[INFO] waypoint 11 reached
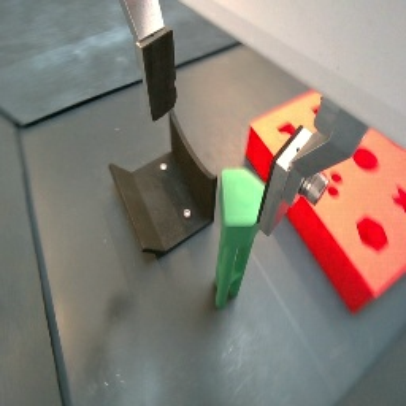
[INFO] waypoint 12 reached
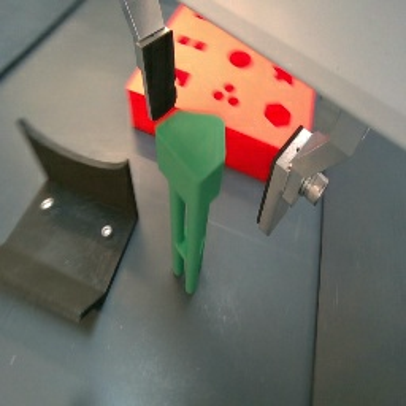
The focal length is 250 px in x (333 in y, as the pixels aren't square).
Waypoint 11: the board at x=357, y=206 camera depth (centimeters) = 30.7
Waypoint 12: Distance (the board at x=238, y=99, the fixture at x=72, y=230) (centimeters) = 23.1
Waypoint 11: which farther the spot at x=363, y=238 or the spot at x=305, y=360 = spot at x=363, y=238
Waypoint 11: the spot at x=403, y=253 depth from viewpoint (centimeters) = 28.0
